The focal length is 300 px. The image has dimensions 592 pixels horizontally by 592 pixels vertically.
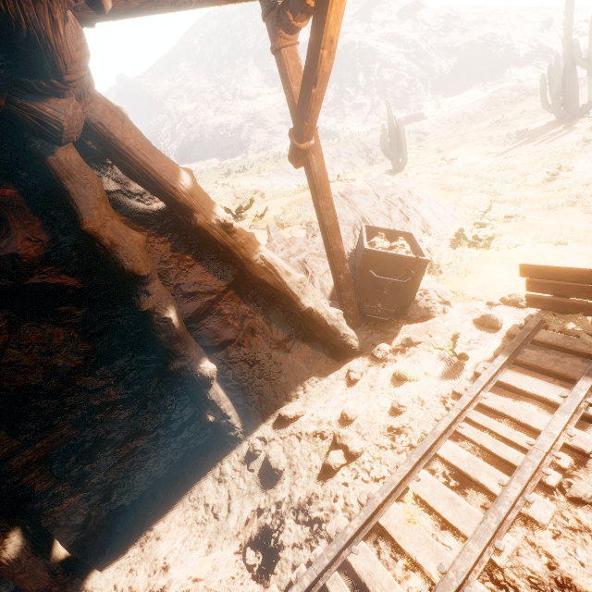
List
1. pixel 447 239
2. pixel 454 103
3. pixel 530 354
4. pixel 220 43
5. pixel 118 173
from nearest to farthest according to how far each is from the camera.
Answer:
pixel 118 173
pixel 530 354
pixel 447 239
pixel 454 103
pixel 220 43

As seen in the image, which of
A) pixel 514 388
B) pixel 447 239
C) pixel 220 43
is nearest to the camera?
pixel 514 388

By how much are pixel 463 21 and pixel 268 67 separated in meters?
36.9

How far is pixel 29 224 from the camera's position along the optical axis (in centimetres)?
254

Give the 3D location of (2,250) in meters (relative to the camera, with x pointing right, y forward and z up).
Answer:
(-2.45, 2.46, 0.38)

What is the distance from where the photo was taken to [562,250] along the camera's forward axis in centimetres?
592

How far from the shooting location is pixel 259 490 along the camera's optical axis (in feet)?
10.9

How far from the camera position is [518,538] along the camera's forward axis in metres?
2.20

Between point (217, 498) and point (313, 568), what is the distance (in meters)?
1.44

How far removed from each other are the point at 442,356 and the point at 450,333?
55cm

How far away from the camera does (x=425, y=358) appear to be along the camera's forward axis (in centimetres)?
406

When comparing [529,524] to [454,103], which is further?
[454,103]

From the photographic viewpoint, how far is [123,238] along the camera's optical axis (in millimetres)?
2725

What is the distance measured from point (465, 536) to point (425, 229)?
6.62 m

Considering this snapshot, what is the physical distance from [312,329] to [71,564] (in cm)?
337

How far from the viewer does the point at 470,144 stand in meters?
20.5

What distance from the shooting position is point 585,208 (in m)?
7.10

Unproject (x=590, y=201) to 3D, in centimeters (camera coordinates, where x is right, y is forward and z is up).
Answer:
(729, 733, 235)

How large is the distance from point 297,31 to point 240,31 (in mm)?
87086

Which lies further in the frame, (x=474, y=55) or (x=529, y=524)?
(x=474, y=55)

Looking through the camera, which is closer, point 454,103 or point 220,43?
point 454,103

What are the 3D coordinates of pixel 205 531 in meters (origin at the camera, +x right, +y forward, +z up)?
(-0.96, 3.14, -2.50)

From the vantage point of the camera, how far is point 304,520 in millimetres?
2828
